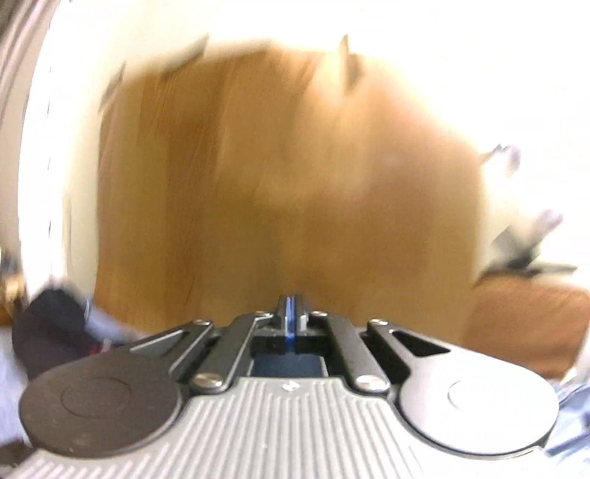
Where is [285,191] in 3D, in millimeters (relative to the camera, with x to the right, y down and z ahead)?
(-5, -89, 516)

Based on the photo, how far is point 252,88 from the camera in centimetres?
49.8

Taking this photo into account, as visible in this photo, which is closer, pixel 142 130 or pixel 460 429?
pixel 460 429

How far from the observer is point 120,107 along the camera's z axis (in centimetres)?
60.1

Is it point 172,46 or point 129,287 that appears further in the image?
point 129,287

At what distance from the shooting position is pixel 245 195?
0.54 meters

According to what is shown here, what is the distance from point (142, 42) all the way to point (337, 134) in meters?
0.64

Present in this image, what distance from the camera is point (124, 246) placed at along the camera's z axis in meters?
0.65

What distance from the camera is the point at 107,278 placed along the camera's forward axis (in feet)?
2.19

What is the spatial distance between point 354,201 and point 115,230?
2.010 ft

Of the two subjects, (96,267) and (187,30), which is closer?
(187,30)

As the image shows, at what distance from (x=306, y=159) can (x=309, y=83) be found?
154 millimetres

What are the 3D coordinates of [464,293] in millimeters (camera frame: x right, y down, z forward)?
(338, 105, 445)

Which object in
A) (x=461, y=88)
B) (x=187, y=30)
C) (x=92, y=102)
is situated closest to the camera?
(x=461, y=88)

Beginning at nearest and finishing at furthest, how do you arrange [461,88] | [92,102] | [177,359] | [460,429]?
[460,429] → [177,359] → [461,88] → [92,102]

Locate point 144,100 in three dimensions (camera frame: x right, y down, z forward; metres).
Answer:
(-0.368, -0.354, 0.574)

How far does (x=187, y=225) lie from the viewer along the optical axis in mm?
586

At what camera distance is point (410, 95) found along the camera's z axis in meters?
0.43

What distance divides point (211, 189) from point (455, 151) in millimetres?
486

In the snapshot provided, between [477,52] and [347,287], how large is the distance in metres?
0.57

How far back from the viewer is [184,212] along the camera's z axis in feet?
1.91

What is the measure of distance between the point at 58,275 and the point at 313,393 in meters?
0.89

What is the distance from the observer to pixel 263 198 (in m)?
0.53
